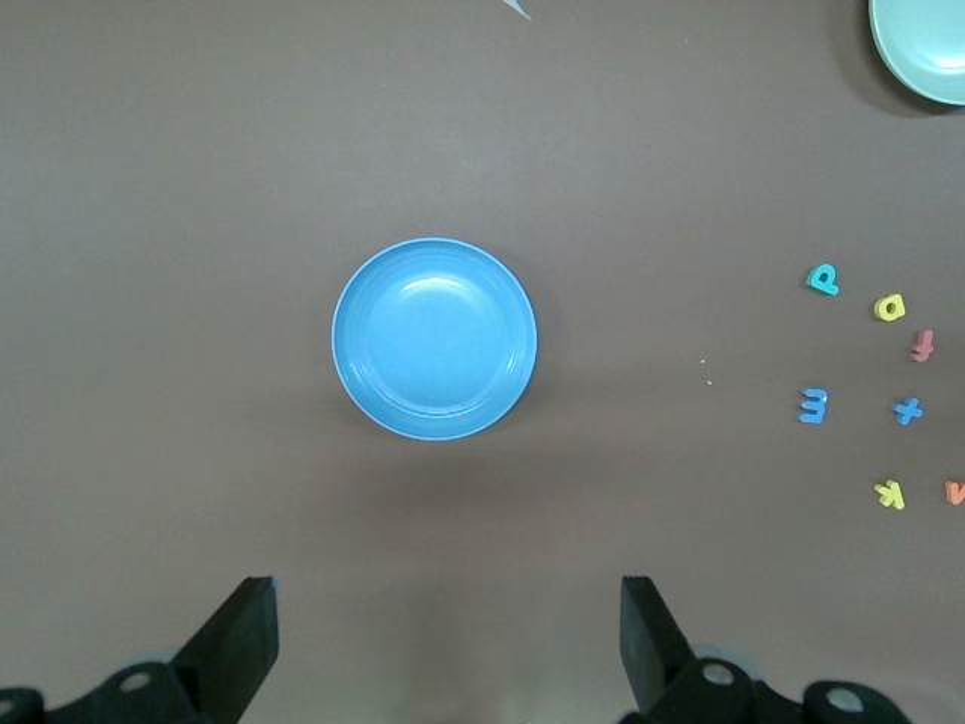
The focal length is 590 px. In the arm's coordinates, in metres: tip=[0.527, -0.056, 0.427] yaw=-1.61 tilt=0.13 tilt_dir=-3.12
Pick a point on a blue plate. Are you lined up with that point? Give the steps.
Blue plate: at (433, 325)
Going straight down, the gripper lands at: (472, 337)
Offset right in the picture ≈ -0.039 m
Offset up in the picture ≈ 0.012 m
Picture right, in the arm's axes = (cos(yaw), sin(yaw)) = (cos(-1.61), sin(-1.61)) = (-0.039, -0.999)
Picture up, in the arm's axes = (-sin(yaw), cos(yaw)) = (0.999, -0.039)
Move = offset right × picture right + offset up × picture up = -0.039 × (-0.039, -0.999) + 0.012 × (0.999, -0.039) = (0.014, 0.038) m
New position = tip + move = (0.527, -0.056) + (0.014, 0.038) = (0.541, -0.018) m
Distance to move = √(0.014² + 0.038²) = 0.040 m
Lined up (within 0.02 m)? 0.040 ≥ 0.02, so no
